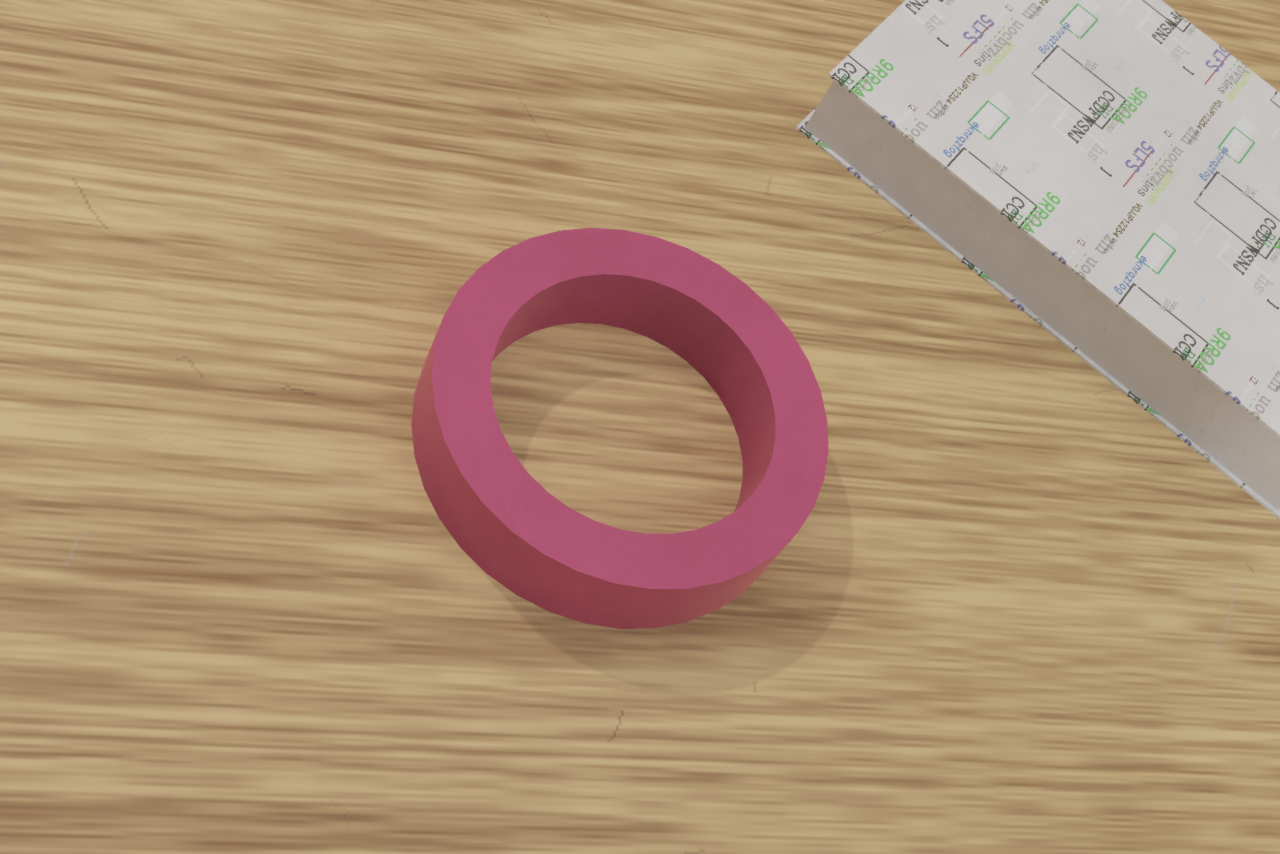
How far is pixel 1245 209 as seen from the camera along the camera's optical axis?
565 millimetres

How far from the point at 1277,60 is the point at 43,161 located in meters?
0.429

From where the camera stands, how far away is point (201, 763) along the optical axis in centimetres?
40.3

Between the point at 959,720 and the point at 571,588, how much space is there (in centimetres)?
11.2

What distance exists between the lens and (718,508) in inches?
18.90

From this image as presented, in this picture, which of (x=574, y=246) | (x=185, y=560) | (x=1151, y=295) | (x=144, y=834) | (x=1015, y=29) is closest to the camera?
(x=144, y=834)

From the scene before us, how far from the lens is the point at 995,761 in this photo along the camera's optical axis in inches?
18.44

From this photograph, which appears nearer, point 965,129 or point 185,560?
point 185,560

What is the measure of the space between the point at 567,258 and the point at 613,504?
0.215 feet

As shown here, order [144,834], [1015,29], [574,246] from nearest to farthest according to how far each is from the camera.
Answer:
[144,834] → [574,246] → [1015,29]

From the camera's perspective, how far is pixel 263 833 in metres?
0.400

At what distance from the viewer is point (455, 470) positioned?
435mm

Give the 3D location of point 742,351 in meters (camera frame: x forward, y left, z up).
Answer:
(0.481, -0.027, 0.020)

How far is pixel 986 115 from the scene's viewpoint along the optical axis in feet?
1.802

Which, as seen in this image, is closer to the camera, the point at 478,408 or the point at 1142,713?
the point at 478,408

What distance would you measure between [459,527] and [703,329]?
9.0 centimetres

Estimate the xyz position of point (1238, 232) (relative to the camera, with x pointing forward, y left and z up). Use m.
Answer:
(0.559, -0.185, 0.060)

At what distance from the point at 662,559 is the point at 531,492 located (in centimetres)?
3.6

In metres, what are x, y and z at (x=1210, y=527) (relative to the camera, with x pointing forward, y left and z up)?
(0.531, -0.167, -0.029)

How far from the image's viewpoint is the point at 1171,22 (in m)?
0.600

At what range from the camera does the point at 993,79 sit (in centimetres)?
55.8

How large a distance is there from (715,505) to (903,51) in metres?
0.164

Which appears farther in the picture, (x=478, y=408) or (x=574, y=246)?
(x=574, y=246)
